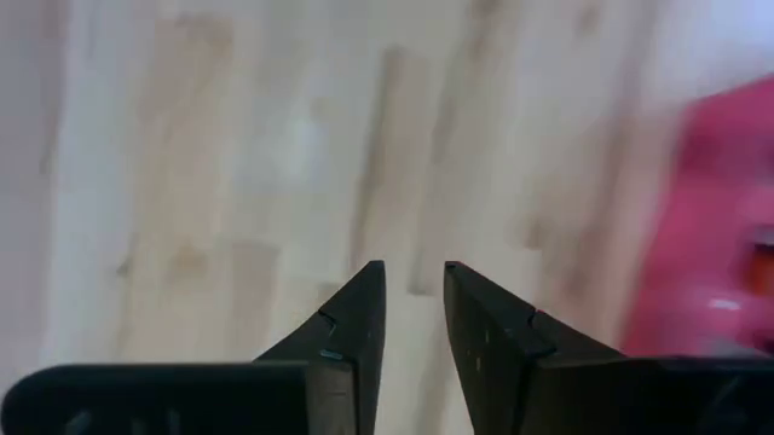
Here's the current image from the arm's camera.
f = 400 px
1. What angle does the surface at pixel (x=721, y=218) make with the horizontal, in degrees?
2
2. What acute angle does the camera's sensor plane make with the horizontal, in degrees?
11
